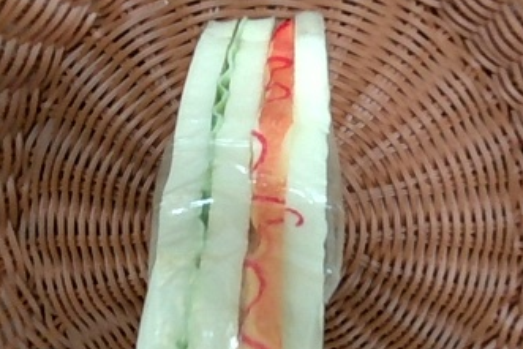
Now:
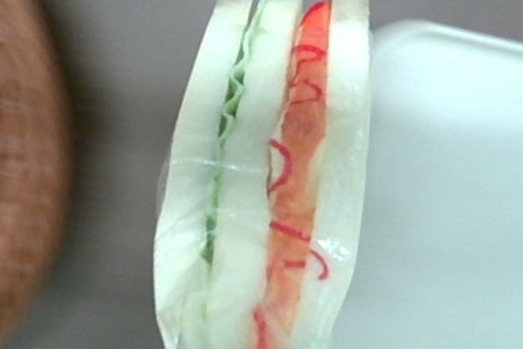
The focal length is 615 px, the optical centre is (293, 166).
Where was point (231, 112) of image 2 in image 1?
moved
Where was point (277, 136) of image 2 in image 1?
moved
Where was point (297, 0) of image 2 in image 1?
moved
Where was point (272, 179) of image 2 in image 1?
moved
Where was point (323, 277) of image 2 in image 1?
moved
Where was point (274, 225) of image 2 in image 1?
moved
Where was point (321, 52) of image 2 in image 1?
moved
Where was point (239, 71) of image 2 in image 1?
moved
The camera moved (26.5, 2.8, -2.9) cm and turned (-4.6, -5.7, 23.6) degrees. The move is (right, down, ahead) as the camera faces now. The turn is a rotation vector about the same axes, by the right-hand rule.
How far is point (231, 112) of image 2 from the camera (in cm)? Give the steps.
Match in image 1: it moved, so can't triangulate
Estimated depth ≈ 15.7 cm
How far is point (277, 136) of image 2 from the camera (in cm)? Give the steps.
Match in image 1: it moved, so can't triangulate
Estimated depth ≈ 15.2 cm
